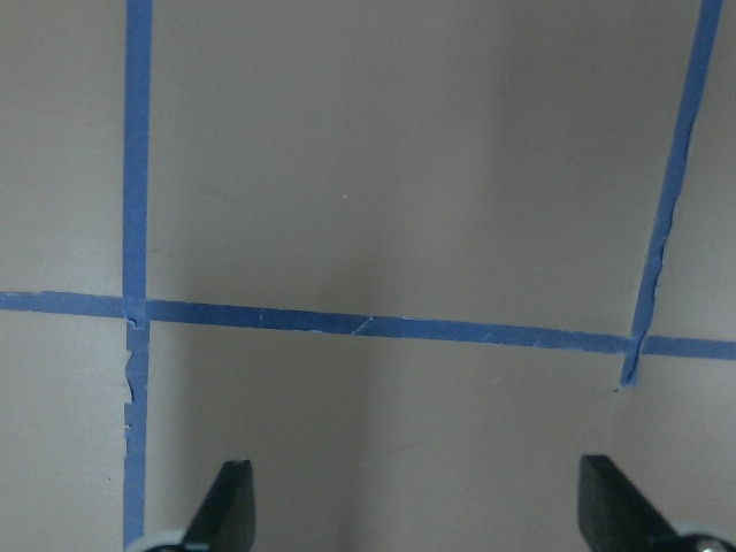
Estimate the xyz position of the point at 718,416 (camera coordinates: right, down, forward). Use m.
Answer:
(0.185, 0.074, 0.284)

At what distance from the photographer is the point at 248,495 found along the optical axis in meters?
0.142

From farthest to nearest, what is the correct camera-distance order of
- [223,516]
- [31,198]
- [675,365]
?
[675,365]
[31,198]
[223,516]

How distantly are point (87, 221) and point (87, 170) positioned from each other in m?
0.022

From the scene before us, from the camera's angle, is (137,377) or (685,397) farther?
(685,397)

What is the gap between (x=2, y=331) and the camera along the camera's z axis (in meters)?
0.239

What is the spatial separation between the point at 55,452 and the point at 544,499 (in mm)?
247

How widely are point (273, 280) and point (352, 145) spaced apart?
0.233 feet

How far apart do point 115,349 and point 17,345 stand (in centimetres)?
4.3

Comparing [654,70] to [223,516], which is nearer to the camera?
[223,516]

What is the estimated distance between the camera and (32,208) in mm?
230

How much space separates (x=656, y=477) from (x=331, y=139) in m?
0.247

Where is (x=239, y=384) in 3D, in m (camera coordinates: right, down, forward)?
(-0.063, 0.051, 0.255)

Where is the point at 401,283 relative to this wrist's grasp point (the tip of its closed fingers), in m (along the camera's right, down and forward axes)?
(0.002, -0.055, 0.092)

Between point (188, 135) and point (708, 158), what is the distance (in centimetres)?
24.1

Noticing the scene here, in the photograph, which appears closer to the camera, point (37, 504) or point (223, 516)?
point (223, 516)

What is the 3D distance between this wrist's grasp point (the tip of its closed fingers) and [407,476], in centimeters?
12.2

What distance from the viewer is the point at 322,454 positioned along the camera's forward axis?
0.267m

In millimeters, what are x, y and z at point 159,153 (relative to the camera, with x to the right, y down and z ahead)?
(-91, -54, 230)

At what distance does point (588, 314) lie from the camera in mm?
264

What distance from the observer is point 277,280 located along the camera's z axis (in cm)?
24.6

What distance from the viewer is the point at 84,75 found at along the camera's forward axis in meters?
0.221

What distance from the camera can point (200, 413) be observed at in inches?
10.08

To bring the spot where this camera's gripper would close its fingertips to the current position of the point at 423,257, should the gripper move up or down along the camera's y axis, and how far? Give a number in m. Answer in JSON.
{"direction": "up", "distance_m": 0.067}

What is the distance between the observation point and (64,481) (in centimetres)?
25.7

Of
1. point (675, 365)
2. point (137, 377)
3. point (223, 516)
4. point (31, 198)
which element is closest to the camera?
point (223, 516)

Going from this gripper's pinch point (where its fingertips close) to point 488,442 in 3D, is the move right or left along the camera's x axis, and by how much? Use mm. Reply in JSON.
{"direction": "right", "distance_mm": 48}
